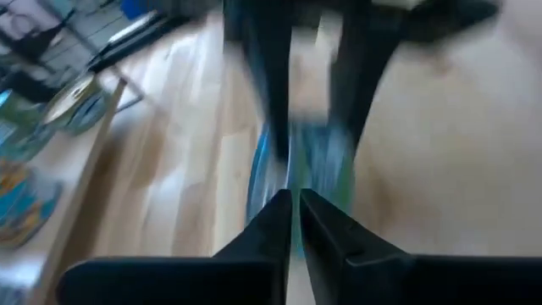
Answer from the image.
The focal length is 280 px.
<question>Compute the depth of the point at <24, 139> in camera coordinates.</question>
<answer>0.366 m</answer>
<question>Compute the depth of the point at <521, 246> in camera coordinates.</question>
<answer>0.140 m</answer>
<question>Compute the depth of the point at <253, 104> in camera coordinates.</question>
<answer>0.304 m</answer>
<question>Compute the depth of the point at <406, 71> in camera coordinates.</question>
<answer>0.236 m</answer>
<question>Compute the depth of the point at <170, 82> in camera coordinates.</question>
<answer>0.429 m</answer>
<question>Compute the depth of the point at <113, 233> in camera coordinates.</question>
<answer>0.287 m</answer>
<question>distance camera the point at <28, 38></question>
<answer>3.539 m</answer>
